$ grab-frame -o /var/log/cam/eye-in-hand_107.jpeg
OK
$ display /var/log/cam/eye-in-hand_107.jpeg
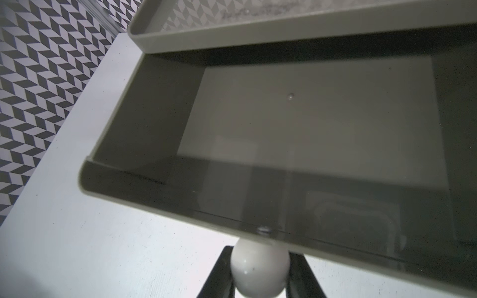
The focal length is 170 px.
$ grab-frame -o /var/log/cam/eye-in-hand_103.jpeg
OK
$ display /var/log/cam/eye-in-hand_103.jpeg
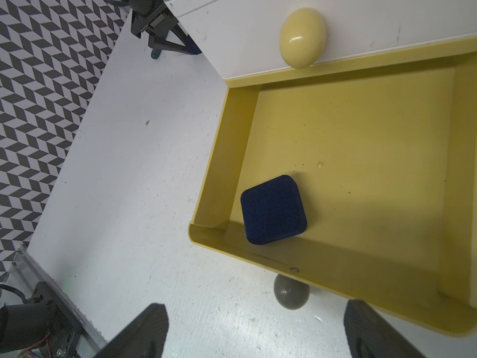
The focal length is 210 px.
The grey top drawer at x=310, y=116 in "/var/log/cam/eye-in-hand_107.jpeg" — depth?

Approx. 0.121 m

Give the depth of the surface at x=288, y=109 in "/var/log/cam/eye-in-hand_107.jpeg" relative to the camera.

Approx. 0.126 m

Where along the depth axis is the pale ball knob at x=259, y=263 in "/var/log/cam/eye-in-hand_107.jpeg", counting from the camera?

Approx. 0.071 m

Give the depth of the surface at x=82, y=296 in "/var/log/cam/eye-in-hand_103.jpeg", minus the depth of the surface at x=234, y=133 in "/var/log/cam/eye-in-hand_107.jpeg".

0.203 m

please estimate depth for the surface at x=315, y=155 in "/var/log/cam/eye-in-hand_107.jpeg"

Approx. 0.113 m

